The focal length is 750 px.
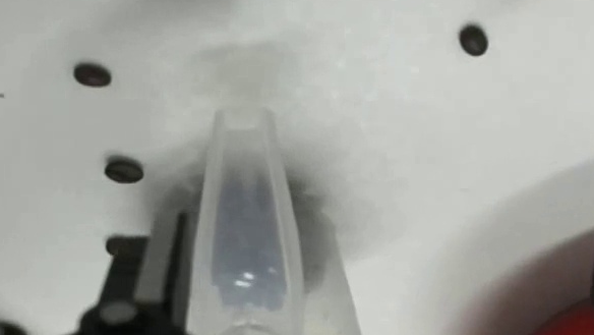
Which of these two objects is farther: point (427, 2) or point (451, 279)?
point (451, 279)

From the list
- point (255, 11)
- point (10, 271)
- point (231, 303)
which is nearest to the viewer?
point (231, 303)

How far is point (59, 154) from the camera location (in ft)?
0.826

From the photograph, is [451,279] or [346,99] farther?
[451,279]

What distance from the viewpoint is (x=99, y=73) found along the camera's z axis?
0.234 meters

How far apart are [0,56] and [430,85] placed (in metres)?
0.138

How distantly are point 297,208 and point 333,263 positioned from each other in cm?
2.6

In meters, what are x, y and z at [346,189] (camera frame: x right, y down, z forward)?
(0.018, 0.008, 0.273)

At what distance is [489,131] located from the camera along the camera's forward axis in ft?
0.861

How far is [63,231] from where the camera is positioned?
10.79 inches

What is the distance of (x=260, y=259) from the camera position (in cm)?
19.6

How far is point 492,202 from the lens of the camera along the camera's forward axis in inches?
11.16

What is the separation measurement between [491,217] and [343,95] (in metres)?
0.083

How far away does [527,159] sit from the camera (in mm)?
271

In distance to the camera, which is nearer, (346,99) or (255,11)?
(255,11)

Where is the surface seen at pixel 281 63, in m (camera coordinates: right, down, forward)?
(-0.005, -0.033, 0.237)

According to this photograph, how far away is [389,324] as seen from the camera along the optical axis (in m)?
0.324

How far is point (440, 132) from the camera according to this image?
261 mm

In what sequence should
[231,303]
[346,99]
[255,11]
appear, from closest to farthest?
1. [231,303]
2. [255,11]
3. [346,99]

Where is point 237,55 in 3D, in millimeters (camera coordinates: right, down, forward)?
(-19, -35, 234)

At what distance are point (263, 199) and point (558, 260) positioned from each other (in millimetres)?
155

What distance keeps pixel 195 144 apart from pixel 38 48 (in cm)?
6.1

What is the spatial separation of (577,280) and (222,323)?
0.182 metres
